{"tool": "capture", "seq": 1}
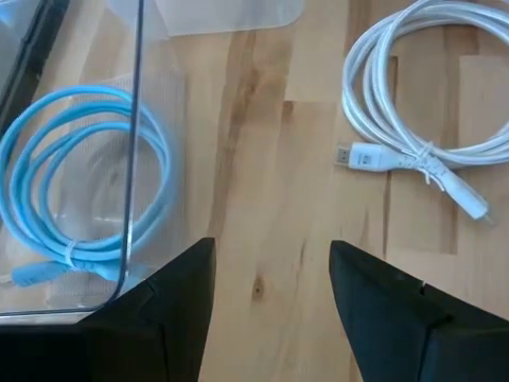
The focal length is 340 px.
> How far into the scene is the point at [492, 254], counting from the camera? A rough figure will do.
224 millimeters
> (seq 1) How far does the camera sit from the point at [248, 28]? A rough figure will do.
323 millimeters
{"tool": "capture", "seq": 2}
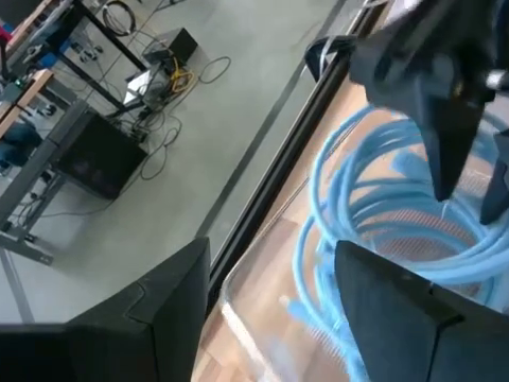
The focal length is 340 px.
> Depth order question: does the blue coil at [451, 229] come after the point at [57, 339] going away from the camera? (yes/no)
Yes
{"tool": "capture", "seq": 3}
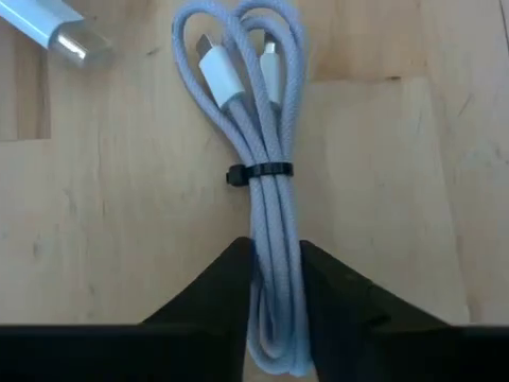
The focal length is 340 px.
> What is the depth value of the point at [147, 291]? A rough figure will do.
100 millimeters
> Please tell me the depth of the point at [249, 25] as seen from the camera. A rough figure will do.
100 millimeters
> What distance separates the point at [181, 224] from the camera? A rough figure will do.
104 millimeters
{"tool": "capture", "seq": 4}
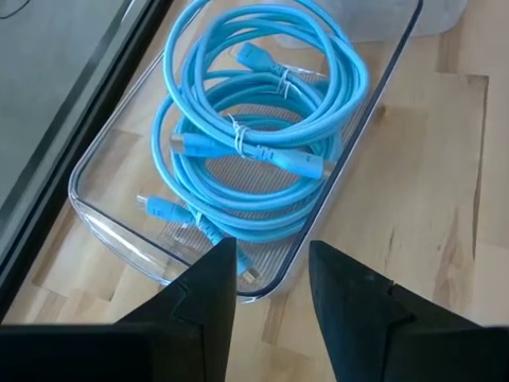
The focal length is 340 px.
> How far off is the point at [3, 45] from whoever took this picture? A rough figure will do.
2118 millimeters
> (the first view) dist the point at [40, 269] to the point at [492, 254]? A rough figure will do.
342 millimeters
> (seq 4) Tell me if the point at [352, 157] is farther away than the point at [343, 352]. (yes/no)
Yes
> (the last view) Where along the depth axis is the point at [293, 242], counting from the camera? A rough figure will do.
269 millimeters
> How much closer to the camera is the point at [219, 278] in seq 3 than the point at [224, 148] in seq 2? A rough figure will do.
2178 millimeters
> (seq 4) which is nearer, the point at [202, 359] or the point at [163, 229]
The point at [202, 359]
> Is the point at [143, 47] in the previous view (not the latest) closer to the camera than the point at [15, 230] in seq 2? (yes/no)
Yes
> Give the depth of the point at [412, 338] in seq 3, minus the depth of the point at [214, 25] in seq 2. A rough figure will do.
-3470 millimeters
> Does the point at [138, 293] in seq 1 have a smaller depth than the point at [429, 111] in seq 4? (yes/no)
Yes
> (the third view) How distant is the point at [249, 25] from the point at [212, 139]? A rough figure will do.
35 millimeters
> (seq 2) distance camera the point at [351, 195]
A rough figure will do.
300 millimeters
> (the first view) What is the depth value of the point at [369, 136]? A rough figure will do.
259 millimeters
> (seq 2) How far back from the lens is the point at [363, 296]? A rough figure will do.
87 millimeters
